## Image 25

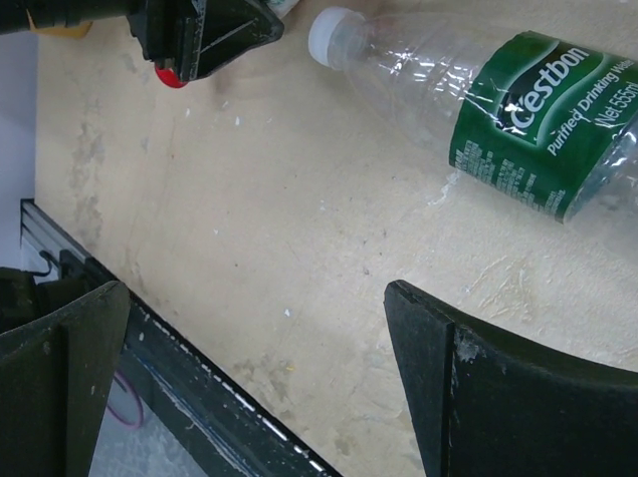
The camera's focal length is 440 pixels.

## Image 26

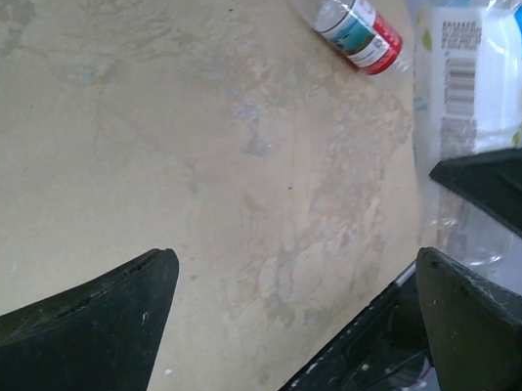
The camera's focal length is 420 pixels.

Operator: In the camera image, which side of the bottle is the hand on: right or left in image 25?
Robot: left
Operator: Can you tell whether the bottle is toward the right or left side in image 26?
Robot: right
